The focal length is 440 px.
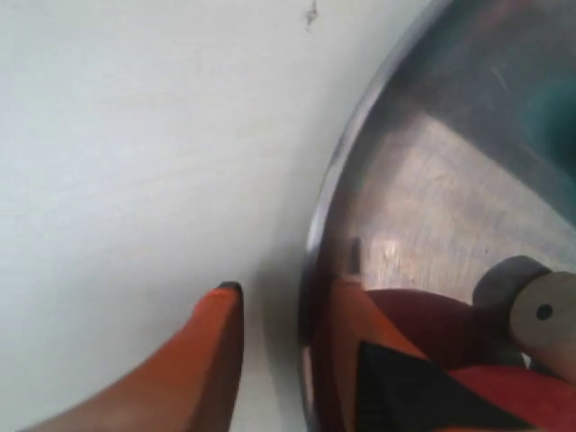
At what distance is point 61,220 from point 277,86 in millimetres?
72

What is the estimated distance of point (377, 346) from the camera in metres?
0.084

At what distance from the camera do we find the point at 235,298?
0.338ft

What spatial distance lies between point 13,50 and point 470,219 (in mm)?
138

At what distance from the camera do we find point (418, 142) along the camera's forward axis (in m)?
0.132

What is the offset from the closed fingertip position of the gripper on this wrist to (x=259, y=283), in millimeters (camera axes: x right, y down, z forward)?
(-10, -6, 14)

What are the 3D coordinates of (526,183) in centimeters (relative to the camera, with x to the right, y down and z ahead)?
(7.3, -0.4, 13.6)

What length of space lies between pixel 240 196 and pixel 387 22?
6.9 cm

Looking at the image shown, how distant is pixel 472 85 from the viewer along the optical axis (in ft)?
0.435

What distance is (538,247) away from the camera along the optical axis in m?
0.137

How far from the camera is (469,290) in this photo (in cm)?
13.5

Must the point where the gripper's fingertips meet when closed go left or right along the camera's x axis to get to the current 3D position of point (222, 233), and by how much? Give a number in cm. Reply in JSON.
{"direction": "left", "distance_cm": 2.1}

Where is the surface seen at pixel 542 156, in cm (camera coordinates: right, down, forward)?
(7.7, -1.2, 13.6)

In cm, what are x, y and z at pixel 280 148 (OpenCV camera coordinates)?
(-0.2, -1.4, 13.2)

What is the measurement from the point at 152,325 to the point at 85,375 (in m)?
0.023

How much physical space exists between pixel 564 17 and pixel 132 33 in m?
0.126

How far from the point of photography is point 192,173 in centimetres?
13.1

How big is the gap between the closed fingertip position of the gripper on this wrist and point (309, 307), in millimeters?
11

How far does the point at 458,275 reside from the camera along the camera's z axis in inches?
5.30

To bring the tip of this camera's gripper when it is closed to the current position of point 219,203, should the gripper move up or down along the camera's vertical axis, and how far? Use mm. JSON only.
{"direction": "up", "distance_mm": 30}

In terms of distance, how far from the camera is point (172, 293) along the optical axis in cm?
13.2

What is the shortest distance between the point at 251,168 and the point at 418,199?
51mm
